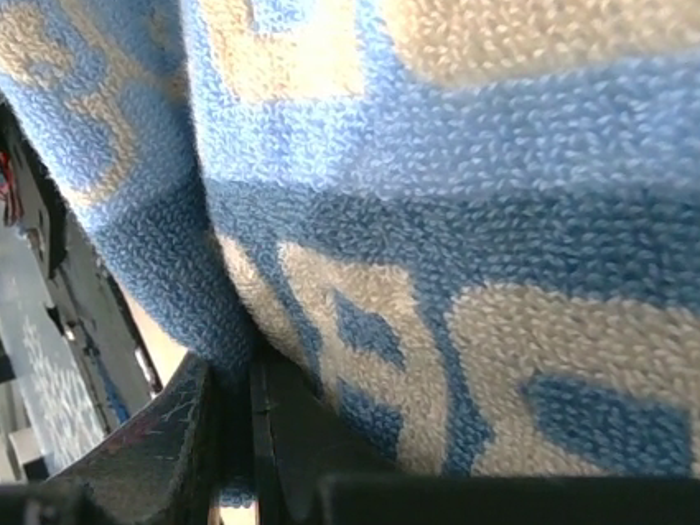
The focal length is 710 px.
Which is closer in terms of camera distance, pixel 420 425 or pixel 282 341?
pixel 420 425

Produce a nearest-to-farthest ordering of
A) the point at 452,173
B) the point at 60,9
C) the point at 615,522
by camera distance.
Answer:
the point at 615,522
the point at 452,173
the point at 60,9

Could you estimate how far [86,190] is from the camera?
0.366 ft

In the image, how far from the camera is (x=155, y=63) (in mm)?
114

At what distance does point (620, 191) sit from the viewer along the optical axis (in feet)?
0.223

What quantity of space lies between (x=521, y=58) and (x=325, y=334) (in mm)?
53

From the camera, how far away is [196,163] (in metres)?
0.119

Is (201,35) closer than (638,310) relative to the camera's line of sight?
No

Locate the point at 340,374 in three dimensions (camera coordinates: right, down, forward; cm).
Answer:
(-0.2, 1.7, 11.0)

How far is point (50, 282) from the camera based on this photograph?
1.191 ft

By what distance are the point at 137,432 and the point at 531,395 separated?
0.049m

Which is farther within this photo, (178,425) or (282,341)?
(282,341)

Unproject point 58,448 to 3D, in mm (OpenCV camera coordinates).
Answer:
(-234, 149, 548)

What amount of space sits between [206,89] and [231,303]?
37 mm

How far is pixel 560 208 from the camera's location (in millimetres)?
73

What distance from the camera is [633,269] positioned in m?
0.070

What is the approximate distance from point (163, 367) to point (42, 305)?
0.736ft

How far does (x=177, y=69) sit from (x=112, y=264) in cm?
3.5

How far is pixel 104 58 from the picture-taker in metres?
0.108

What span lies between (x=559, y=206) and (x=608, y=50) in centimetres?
1.5

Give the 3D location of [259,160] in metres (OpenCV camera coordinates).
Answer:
(-0.014, -0.015, 0.105)

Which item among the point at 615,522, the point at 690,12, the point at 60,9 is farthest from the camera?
the point at 60,9

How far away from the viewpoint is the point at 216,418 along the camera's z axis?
96mm
